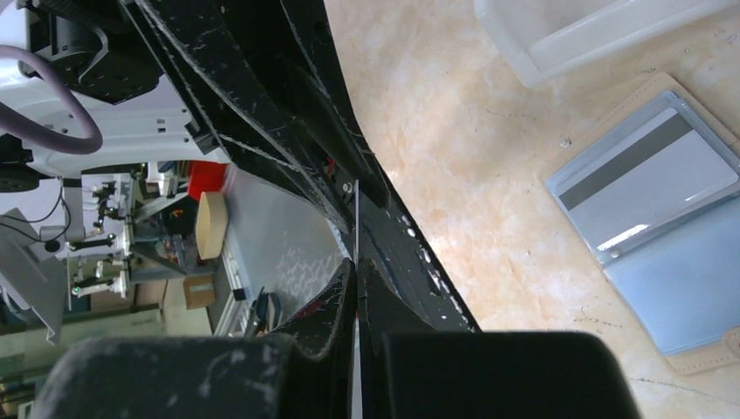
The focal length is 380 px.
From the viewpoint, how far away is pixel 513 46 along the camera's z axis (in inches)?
9.95

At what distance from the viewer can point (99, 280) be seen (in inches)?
110.94

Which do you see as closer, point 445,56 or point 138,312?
point 445,56

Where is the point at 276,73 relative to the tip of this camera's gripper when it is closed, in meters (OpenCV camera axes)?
(-0.039, -0.084, 0.024)

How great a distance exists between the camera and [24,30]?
234 millimetres

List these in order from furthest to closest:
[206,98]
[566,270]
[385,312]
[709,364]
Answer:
[566,270]
[709,364]
[206,98]
[385,312]

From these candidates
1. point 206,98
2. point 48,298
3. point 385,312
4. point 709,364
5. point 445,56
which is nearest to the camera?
point 385,312

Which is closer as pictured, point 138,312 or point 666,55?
point 666,55

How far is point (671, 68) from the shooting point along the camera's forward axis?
8.97 inches

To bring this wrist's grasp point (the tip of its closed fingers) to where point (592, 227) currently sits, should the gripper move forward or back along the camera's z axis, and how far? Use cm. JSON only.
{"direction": "forward", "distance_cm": 11.0}

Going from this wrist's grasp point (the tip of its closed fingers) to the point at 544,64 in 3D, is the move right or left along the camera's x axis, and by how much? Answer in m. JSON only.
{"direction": "right", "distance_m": 0.120}

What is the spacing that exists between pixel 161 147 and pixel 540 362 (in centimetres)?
45.2

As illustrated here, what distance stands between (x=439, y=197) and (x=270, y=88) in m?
0.242

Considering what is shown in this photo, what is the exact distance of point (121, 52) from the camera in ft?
0.723

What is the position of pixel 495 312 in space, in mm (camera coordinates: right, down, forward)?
(111, 89, 336)

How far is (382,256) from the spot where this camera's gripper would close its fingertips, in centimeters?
30.8

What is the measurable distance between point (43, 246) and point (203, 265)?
114.13 inches

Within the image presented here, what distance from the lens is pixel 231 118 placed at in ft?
0.574

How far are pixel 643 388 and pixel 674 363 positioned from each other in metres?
0.030

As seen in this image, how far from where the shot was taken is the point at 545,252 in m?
0.297

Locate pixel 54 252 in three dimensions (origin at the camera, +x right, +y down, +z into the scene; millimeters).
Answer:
(-604, 78, 713)

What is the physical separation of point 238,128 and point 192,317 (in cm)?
437.6

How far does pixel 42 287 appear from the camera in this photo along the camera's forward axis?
63.2 centimetres

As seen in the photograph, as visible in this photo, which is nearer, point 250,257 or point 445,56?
point 445,56

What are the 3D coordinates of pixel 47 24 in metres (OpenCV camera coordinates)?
(-0.200, -0.116, 0.231)

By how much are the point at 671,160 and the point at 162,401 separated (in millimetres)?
276

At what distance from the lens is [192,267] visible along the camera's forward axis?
133.68 inches
